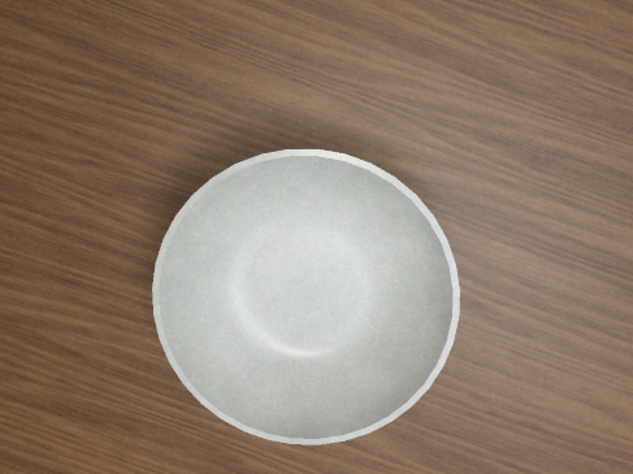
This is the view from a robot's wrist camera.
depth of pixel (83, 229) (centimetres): 36.9
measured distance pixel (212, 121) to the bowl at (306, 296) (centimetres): 9.6
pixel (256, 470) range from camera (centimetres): 39.2
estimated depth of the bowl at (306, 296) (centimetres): 36.7
